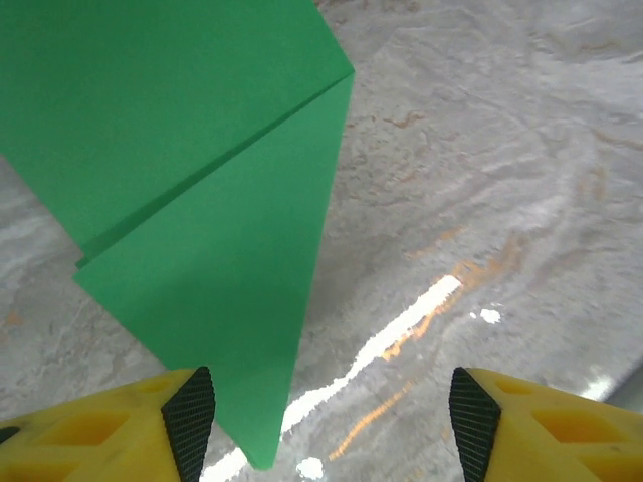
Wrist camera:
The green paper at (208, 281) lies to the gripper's left.
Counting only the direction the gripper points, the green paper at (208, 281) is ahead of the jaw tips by 3.8 centimeters.
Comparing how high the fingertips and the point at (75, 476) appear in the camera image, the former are higher.
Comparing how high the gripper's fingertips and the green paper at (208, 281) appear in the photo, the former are lower.
